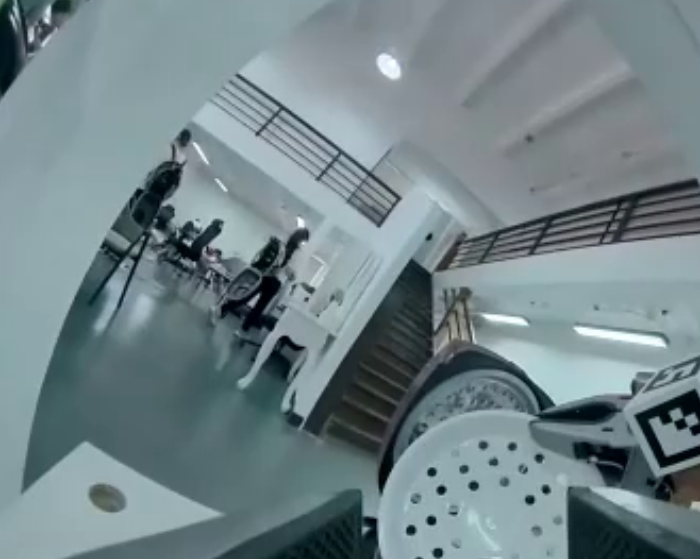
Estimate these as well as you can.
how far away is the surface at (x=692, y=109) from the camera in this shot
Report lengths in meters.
0.821 m
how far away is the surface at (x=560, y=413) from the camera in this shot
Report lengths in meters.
0.267 m
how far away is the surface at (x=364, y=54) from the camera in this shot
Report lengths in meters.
5.555 m
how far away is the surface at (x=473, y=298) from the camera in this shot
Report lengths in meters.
4.908 m
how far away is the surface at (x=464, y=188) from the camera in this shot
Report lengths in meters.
6.295 m
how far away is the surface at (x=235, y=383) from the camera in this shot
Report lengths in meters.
2.658 m
